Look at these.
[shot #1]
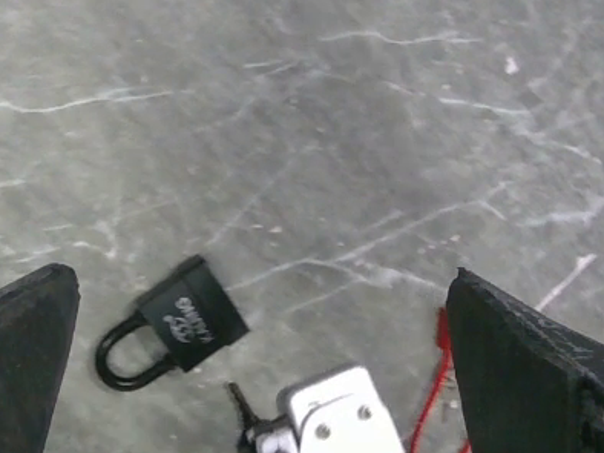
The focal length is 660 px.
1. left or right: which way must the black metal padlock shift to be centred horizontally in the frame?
right
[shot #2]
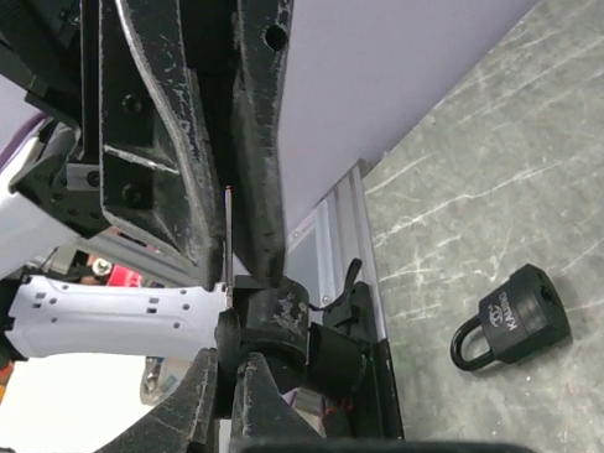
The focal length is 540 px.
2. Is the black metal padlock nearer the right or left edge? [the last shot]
right
